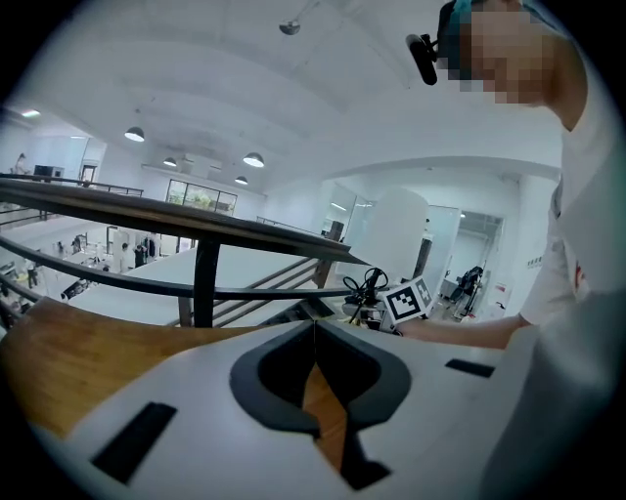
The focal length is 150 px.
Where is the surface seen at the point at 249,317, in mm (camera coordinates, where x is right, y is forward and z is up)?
(-891, 1904, -970)

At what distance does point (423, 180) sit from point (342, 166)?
1893 mm

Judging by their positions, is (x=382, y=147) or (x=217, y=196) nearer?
(x=382, y=147)

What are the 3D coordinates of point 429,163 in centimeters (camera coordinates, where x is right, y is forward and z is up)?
(129.0, 123.6, 95.5)

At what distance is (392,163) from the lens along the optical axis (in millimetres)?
1548

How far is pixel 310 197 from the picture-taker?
3415 millimetres

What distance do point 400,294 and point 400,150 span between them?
6.351 feet

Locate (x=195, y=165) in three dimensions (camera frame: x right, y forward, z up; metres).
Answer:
(-4.212, 4.047, 3.042)

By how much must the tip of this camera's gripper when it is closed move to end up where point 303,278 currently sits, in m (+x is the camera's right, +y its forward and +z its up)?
(-0.153, 2.275, -0.421)

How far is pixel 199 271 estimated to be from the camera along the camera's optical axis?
34.0 cm

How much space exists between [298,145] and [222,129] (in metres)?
2.33

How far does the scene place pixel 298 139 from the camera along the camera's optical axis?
3434mm

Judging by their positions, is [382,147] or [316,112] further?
[316,112]

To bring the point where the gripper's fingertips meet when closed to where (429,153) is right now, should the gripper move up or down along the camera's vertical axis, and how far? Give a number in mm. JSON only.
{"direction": "up", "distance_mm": 1062}

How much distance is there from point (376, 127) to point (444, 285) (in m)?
5.29

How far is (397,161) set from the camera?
1.47m

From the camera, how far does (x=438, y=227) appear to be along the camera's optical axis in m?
2.53

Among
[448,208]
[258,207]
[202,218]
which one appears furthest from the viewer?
[258,207]

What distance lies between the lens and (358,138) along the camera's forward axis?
1.97 m

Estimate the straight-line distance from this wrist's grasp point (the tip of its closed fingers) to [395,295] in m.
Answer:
0.22

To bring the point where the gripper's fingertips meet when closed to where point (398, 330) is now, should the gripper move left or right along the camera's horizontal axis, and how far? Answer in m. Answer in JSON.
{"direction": "right", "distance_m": 0.173}

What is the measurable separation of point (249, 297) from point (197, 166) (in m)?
6.24

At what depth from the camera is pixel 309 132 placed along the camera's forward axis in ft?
10.26

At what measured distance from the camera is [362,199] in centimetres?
398.4

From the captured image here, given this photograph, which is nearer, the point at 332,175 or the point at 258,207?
the point at 332,175

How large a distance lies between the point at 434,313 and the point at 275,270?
3.61 meters

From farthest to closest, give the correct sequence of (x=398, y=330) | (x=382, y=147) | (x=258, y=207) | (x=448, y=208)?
(x=258, y=207) > (x=448, y=208) > (x=382, y=147) > (x=398, y=330)
